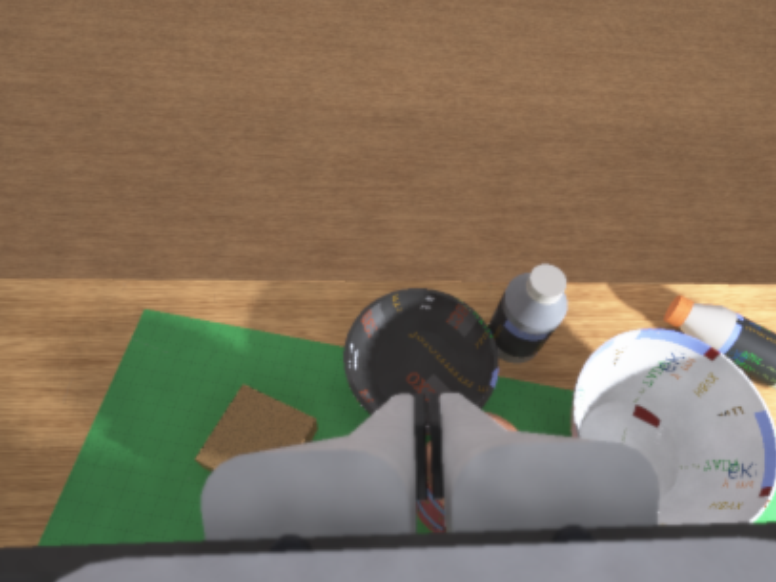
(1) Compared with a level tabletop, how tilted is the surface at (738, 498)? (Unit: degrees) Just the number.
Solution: 71
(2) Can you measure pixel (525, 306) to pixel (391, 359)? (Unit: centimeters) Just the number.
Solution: 13.3
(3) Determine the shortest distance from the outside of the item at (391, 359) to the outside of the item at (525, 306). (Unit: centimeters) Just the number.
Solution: 0.8
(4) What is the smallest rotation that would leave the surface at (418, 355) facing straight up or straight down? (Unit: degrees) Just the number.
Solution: 0
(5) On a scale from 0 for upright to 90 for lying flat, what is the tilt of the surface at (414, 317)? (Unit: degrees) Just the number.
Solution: 49
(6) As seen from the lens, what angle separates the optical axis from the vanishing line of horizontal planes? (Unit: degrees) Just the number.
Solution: 61
